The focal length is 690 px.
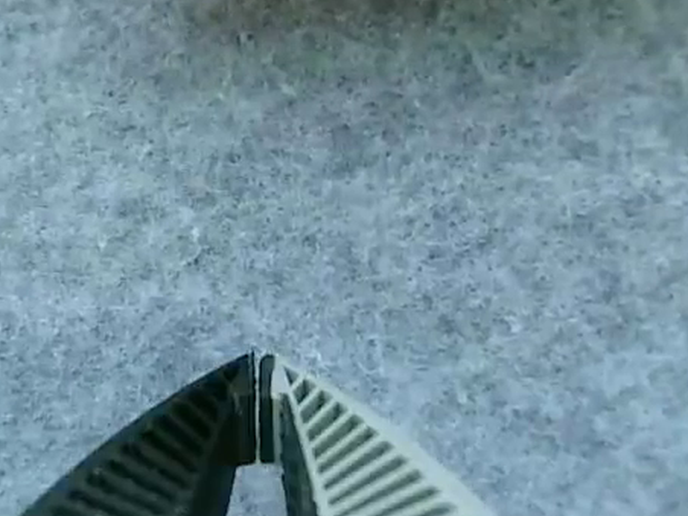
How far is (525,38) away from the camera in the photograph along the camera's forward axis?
13.7 cm

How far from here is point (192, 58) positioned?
5.52 inches

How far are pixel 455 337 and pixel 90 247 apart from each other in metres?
0.075

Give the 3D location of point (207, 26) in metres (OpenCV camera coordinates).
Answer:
(-0.028, -0.048, 0.141)

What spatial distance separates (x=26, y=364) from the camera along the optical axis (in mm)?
136

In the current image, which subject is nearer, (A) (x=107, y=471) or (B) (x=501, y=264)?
(A) (x=107, y=471)

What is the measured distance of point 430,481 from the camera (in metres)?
0.091

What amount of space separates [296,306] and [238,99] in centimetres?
4.4

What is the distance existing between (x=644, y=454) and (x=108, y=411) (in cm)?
10.2

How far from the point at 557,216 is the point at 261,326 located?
0.061m

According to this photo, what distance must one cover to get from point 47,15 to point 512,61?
96mm

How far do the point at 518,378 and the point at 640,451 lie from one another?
0.081ft

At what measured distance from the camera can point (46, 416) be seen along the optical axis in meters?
0.135

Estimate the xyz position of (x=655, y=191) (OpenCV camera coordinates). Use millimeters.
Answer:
(58, -12, 134)

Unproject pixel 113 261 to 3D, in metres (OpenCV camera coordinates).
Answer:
(-0.047, 0.001, 0.137)

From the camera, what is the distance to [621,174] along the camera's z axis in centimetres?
13.4

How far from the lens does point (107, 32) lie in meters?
0.142

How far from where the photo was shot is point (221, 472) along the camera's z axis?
0.106 meters

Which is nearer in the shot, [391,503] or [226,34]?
[391,503]

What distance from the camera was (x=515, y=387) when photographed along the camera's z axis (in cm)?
13.2

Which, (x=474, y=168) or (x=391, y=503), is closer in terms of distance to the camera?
(x=391, y=503)
